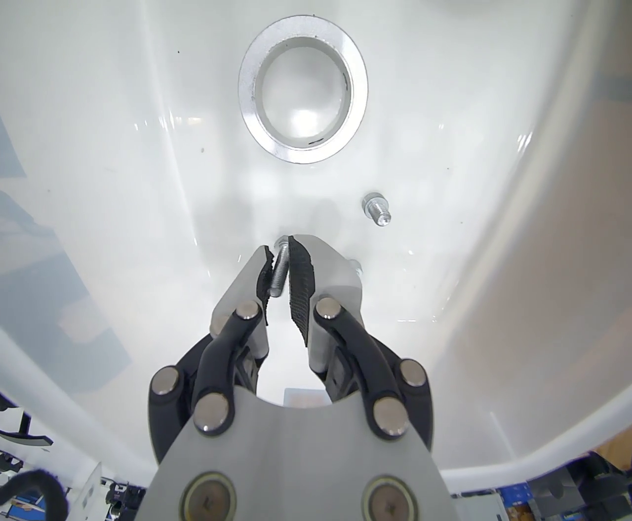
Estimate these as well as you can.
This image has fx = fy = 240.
Which is the more faraway one, pixel [396, 391] or the white bin at [518, 222]?
The white bin at [518, 222], it's more distant.
Which is the more faraway one, pixel [78, 129] or pixel [224, 274]?
Pixel [224, 274], it's more distant.
Which is the more faraway one, pixel [69, 185] or pixel [61, 39]?
Pixel [69, 185], it's more distant.
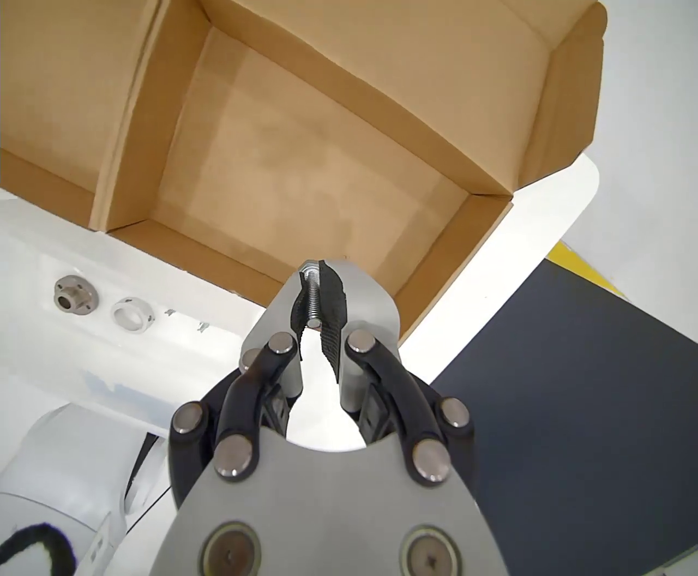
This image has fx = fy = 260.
Which is the more faraway one, pixel [265, 203] or pixel [420, 328]?
Pixel [420, 328], it's more distant.
Which is the more faraway one, pixel [403, 130] or pixel [234, 219]?
Pixel [234, 219], it's more distant.
Which is the more faraway one, pixel [166, 161] or pixel [71, 538]?
Pixel [71, 538], it's more distant.
